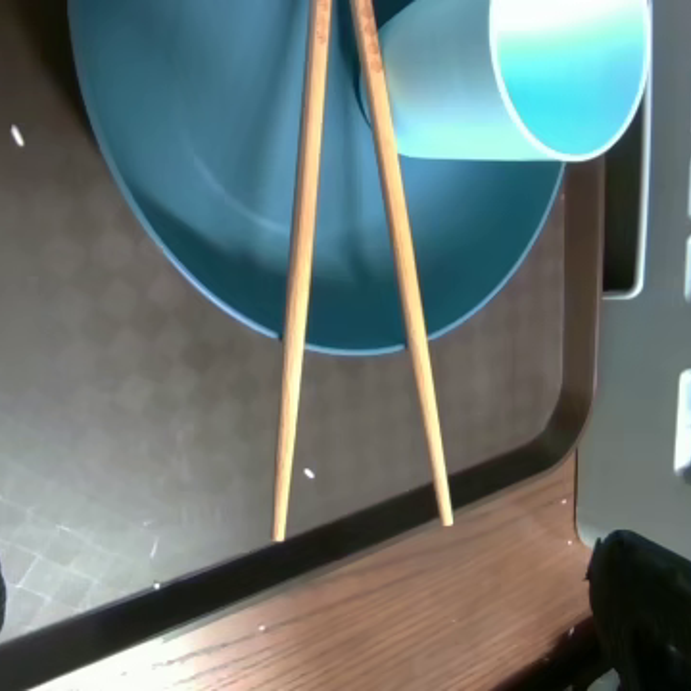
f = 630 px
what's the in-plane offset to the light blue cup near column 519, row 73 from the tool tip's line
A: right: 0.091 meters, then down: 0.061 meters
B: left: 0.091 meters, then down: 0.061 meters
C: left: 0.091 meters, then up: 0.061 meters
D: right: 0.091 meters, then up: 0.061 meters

D: right: 0.091 meters, then up: 0.061 meters

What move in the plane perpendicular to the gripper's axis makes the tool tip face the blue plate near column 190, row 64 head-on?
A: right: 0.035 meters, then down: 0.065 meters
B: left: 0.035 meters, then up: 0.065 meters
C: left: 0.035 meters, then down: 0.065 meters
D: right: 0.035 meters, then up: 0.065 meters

B: left: 0.035 meters, then up: 0.065 meters

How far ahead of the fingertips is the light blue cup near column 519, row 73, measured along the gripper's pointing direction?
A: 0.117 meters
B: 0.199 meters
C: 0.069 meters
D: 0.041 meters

B: 0.199 meters

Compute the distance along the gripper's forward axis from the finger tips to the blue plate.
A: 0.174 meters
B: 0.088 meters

A: 0.174 meters

